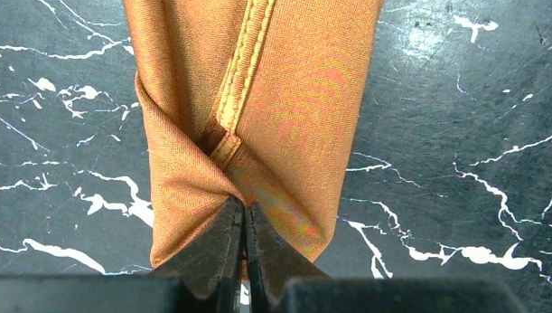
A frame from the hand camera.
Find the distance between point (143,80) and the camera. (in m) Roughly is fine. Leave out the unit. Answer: 0.15
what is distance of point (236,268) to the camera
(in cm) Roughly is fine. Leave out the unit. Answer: 8
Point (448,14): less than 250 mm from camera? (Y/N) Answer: Y
